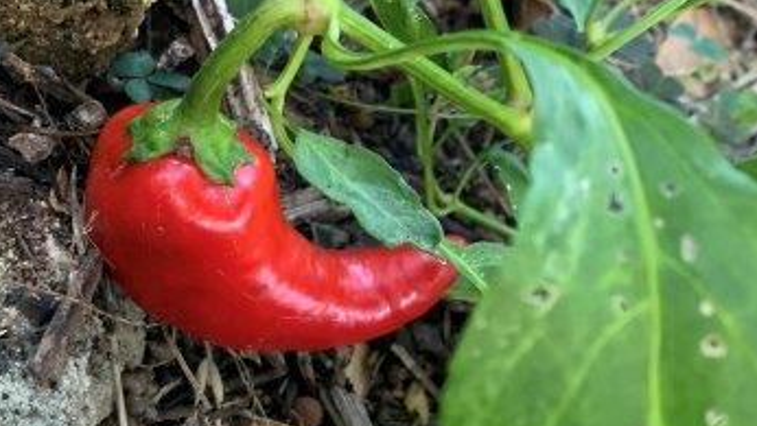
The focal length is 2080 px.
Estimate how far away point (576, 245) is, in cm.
36.3
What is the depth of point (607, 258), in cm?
36.6
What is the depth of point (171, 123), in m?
0.472
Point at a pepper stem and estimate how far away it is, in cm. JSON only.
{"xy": [211, 92], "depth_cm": 46.5}
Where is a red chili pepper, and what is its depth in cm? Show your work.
Location: (243, 256)
Edge pixels: (86, 191), (414, 317)
Span in pixels = √((414 − 86)² + (317 − 191)²) = 351 px
Real span ≈ 8.2 cm
Depth = focal length × real span / span in pixels = 2080 × 8.2 / 351 = 48.6 cm
